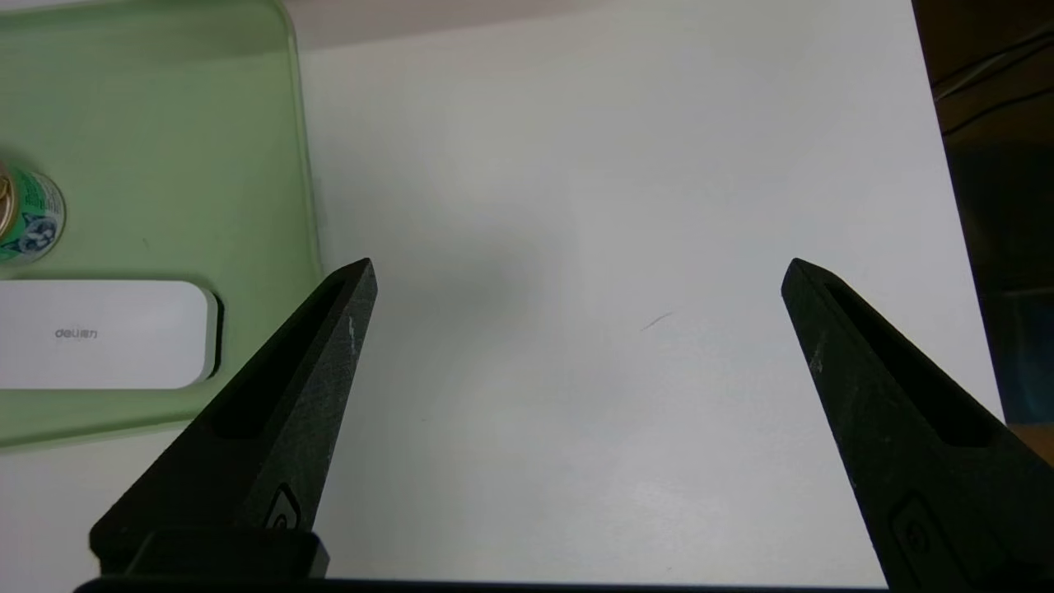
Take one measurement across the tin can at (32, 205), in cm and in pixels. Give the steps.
Physical size ≈ 5.2 cm
Edge pixels: (32, 172), (32, 260)
Size in the image = 260 - 172 = 88 px
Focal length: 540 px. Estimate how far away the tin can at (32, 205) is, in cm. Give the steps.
Depth = focal length * physical size / size in the image = 540 * 5.2 / 88 = 31.9 cm
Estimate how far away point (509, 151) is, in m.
0.34
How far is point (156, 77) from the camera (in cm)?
34.2
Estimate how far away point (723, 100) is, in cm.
34.9
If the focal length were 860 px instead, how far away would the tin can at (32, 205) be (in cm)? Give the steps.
Depth = focal length * physical size / size in the image = 860 * 5.2 / 88 = 50.8 cm
